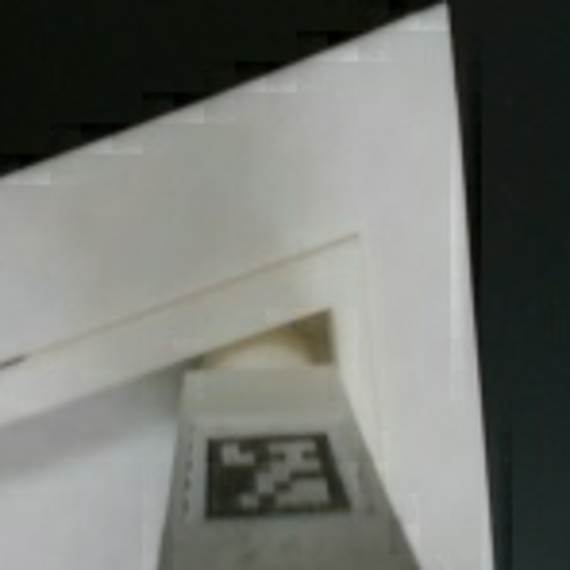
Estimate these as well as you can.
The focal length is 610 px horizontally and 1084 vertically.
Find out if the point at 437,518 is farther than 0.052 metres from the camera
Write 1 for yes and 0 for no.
1
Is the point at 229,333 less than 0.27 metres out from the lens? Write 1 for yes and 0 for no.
1
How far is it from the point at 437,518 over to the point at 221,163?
About 0.059 metres
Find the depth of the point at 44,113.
About 0.139 metres
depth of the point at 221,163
About 0.115 metres
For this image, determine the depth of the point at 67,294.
About 0.117 metres
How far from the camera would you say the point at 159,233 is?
About 0.116 metres
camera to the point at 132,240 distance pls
About 0.116 metres
